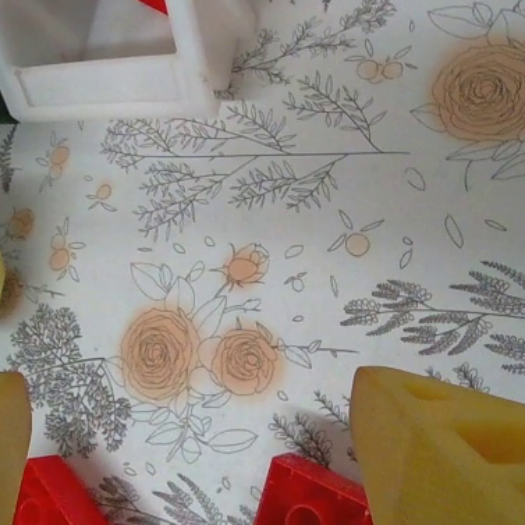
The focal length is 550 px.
**Question:** Is the separation between the red lego at pixel column 305, row 493 and the tool tip below 9 inches? Yes or no?
**Answer:** Yes.

